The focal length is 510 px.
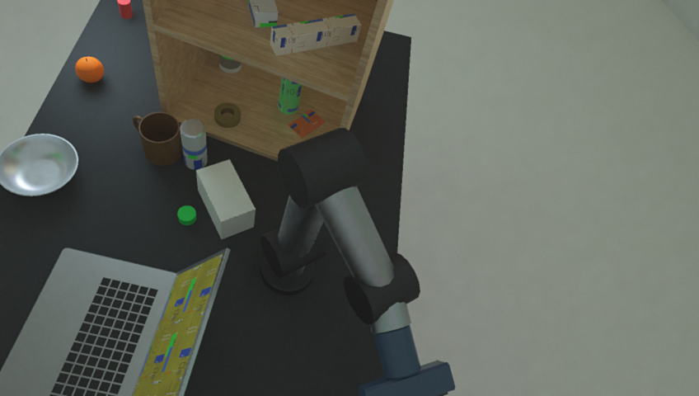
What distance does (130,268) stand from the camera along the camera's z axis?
3.468 ft

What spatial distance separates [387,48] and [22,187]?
40.53 inches

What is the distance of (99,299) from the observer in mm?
1014

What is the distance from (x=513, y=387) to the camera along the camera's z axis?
6.547 ft

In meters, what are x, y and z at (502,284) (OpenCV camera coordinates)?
(0.661, 0.373, 2.214)

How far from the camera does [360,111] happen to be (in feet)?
4.621

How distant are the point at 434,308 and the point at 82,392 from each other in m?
1.435

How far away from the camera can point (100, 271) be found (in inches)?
41.03

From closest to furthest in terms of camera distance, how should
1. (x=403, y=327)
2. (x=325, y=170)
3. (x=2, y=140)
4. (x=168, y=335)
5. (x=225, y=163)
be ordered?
(x=325, y=170) → (x=403, y=327) → (x=168, y=335) → (x=225, y=163) → (x=2, y=140)

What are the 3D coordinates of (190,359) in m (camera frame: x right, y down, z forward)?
(-0.253, 0.257, 0.818)

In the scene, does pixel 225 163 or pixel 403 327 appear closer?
pixel 403 327

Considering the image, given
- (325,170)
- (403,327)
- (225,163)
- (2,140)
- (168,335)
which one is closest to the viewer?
(325,170)

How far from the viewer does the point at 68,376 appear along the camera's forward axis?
93.6cm

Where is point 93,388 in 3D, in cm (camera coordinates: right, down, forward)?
(-46.7, 34.7, 93.5)

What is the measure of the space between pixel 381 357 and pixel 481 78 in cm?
227.7

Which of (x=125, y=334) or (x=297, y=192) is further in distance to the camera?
(x=125, y=334)

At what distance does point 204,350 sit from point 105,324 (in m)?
0.195

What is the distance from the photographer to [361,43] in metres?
1.098

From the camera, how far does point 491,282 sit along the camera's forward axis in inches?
86.89

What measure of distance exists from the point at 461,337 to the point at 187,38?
5.129 ft

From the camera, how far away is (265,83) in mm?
1370

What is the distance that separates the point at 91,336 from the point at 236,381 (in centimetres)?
28.9
